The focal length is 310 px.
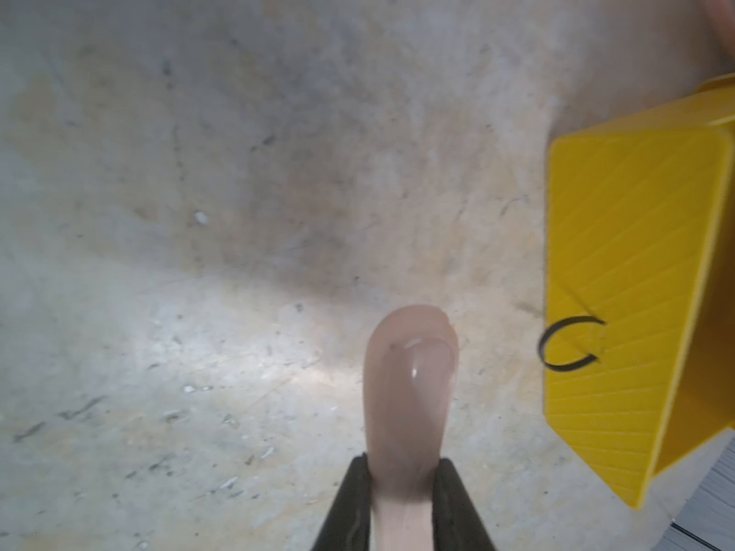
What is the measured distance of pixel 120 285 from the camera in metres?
0.110

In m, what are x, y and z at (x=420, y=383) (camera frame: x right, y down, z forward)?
(0.014, 0.026, 0.076)

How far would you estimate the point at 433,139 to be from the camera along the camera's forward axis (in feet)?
0.415

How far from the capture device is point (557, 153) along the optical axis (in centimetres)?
13.9

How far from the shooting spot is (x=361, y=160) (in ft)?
0.396

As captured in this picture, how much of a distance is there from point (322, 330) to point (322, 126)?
76 mm

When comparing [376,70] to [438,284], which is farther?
[438,284]

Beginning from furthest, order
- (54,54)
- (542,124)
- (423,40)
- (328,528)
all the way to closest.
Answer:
(542,124)
(423,40)
(54,54)
(328,528)

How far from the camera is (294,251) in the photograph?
12.3 centimetres

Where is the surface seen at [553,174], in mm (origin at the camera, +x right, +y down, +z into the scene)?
(91, -46, 145)

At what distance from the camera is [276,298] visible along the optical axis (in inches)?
5.00

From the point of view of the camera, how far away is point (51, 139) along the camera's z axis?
3.71 inches

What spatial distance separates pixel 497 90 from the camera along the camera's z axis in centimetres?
12.8

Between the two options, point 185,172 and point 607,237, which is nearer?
point 185,172

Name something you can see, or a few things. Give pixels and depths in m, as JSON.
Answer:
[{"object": "salmon pink fruit knife", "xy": [410, 381], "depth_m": 0.076}]

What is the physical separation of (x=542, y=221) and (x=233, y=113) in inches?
5.79

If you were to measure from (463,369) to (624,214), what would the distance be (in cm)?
10.5

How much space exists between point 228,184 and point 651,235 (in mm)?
157
